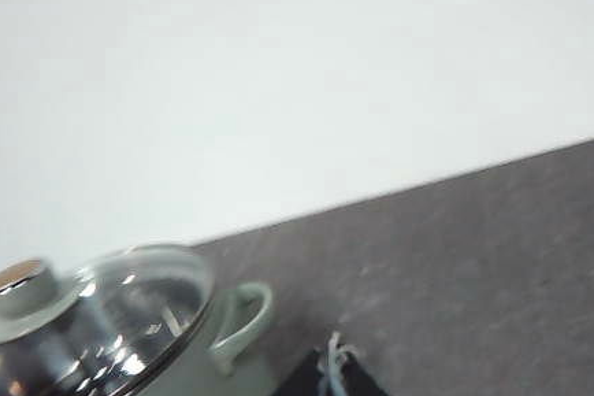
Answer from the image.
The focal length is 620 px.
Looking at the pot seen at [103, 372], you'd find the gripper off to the right in this shot.
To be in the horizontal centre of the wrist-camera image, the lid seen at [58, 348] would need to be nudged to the right.
